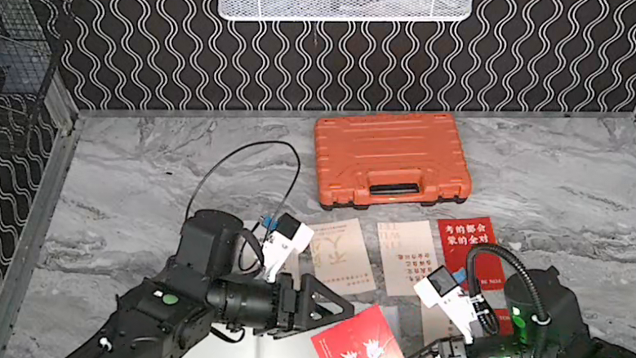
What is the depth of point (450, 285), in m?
0.705
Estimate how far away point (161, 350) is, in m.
0.579
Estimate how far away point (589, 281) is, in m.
1.007
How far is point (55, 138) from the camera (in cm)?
126.3
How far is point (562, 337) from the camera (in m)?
0.609
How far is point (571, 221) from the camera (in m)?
1.073
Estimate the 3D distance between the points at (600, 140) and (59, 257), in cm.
102.1
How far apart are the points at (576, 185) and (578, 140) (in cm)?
11.4
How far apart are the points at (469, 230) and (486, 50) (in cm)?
35.6
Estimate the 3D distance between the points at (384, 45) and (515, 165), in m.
0.338
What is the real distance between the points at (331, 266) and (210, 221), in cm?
38.1
